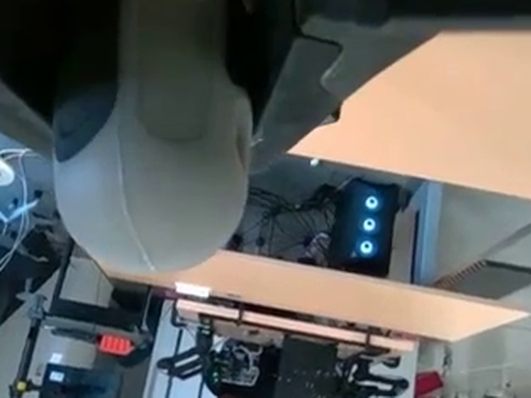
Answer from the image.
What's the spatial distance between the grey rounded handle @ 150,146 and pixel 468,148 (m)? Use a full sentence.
Going straight from the grey rounded handle @ 150,146 to pixel 468,148 covers 1.11 meters.
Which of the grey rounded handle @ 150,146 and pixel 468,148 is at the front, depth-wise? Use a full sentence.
Between the grey rounded handle @ 150,146 and pixel 468,148, the one more in the foreground is the grey rounded handle @ 150,146.
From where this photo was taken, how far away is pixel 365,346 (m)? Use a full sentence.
The z-distance from the camera to pixel 365,346 is 2.71 meters.
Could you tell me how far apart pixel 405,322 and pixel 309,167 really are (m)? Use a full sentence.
As the crow flies, pixel 405,322 to pixel 309,167 is 0.85 meters.
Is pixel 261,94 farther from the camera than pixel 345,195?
No
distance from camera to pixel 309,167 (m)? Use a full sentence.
In this image, the depth of pixel 309,167 is roughly 2.70 meters.
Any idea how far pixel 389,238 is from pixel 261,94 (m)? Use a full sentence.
Pixel 261,94 lies at a distance from pixel 389,238 of about 2.67 meters.
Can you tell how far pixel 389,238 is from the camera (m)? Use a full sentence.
In this image, the depth of pixel 389,238 is roughly 2.68 meters.
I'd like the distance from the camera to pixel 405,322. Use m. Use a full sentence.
The scene depth at pixel 405,322 is 2.53 meters.
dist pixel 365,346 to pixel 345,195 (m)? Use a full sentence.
Going straight from pixel 365,346 to pixel 345,195 covers 0.75 meters.
